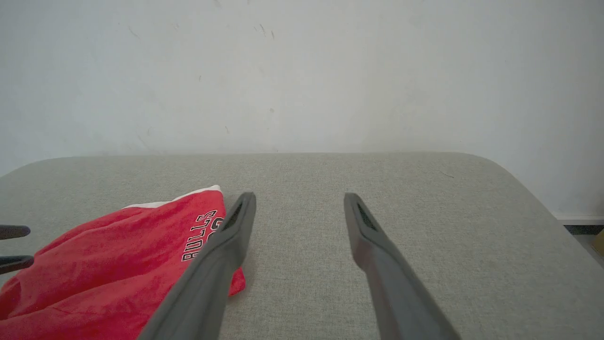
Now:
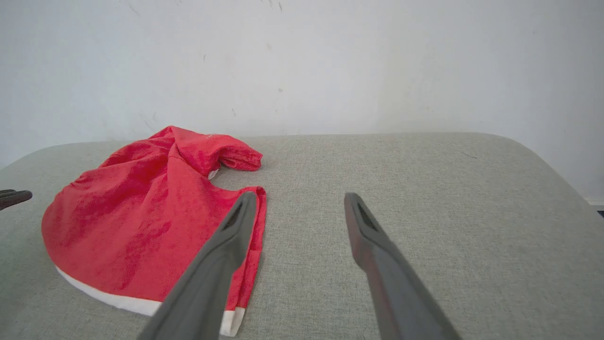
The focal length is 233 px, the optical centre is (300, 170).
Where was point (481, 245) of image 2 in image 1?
[455, 260]
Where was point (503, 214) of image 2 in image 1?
[476, 231]
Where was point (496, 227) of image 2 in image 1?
[469, 243]
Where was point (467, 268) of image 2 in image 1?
[441, 282]
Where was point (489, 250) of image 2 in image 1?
[461, 265]
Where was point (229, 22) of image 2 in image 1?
[224, 47]
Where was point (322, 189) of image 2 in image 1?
[310, 207]
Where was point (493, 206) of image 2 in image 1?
[467, 223]
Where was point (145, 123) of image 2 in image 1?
[139, 138]
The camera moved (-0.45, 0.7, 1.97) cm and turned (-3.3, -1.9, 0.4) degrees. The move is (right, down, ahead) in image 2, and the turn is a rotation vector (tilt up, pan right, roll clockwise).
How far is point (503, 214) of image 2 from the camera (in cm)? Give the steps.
Match in image 1: (476, 231)
Lens distortion: too large to triangulate
Depth ≈ 25.2 cm
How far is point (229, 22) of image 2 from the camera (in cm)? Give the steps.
Match in image 1: (224, 47)
Lens distortion: small
Without the rotation = (224, 47) rotated by (3.3, 1.9, -0.4) degrees = (229, 31)
Disparity in y = 31 - 22 = 9 px, too small to triangulate
Depth ≈ 43.3 cm
